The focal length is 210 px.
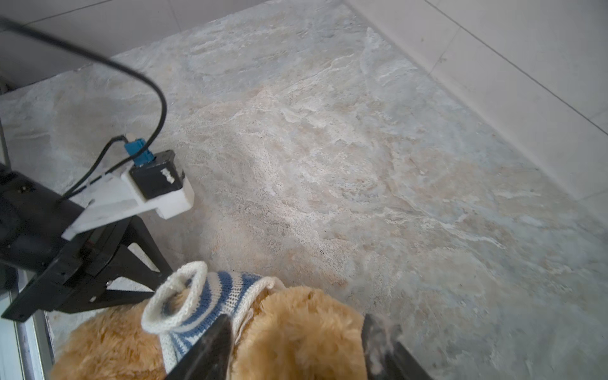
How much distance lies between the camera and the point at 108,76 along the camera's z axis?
1.306 feet

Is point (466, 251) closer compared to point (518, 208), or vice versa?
point (466, 251)

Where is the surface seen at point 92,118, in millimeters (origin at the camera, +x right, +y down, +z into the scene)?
(-337, -137, 363)

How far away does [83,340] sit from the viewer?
18.4cm

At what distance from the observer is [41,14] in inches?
15.08

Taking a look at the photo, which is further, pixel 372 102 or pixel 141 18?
pixel 141 18

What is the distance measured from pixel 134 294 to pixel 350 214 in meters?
0.28

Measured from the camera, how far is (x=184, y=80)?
402mm

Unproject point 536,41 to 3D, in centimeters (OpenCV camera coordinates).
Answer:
(36.0, -22.6, 31.9)

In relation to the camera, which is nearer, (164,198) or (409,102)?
(164,198)

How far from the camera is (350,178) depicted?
0.34m

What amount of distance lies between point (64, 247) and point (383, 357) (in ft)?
0.75

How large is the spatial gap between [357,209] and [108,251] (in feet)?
0.96

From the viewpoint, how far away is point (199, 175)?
332 millimetres

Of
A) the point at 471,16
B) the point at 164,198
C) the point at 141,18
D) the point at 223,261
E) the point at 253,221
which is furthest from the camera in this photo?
the point at 141,18

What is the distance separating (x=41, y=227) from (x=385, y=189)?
37.8 cm

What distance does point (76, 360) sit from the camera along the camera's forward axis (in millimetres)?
174

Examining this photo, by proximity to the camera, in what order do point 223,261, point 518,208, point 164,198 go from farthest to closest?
point 518,208, point 223,261, point 164,198

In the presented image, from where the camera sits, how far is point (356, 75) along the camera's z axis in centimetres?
42.8

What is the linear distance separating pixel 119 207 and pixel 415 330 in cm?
34.2

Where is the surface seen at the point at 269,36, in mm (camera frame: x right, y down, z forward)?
(-50, -336, 459)

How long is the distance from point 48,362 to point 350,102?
54.1 cm

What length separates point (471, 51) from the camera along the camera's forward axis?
384 millimetres
